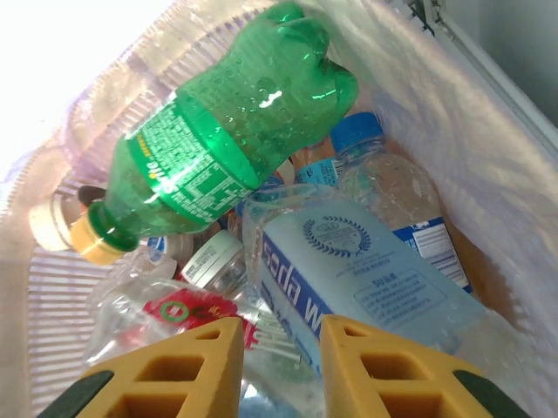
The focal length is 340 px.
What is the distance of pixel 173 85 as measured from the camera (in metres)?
0.22

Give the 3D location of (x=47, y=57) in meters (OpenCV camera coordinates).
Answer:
(-0.289, -0.187, 0.423)

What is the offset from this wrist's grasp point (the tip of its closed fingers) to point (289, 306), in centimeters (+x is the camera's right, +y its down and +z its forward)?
(0.3, 0.7, 5.1)

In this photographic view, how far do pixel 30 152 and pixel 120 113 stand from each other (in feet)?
0.20

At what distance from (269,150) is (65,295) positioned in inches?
6.89

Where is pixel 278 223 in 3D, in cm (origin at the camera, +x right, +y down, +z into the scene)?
(-0.1, 0.7, 15.5)

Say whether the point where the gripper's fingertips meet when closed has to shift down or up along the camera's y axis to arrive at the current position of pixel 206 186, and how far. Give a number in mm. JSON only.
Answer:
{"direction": "up", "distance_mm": 44}

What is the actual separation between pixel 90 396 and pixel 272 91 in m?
0.12

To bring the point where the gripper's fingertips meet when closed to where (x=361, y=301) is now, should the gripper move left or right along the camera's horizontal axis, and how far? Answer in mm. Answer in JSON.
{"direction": "right", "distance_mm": 29}

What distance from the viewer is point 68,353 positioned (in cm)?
21.2

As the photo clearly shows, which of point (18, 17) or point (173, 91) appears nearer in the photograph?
point (173, 91)

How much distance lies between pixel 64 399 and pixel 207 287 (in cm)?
14.6

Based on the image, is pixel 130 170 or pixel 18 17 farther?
pixel 18 17

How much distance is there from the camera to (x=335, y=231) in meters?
0.15

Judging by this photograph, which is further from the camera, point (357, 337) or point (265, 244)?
point (265, 244)

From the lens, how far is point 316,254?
14.0 centimetres

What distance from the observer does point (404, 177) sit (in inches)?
7.52

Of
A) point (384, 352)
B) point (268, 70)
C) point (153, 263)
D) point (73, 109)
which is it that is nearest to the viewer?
point (384, 352)

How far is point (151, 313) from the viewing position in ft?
0.51

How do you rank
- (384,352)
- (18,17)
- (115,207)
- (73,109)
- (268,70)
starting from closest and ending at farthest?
(384,352) < (268,70) < (115,207) < (73,109) < (18,17)

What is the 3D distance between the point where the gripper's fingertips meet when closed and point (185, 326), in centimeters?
7.5

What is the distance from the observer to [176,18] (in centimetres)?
18.2

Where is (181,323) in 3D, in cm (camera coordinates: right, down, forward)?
(-4.4, 5.2, 15.3)

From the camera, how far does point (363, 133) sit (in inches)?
8.09

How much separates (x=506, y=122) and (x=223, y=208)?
11.7 cm

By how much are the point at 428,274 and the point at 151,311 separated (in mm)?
121

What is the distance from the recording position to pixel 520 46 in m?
0.46
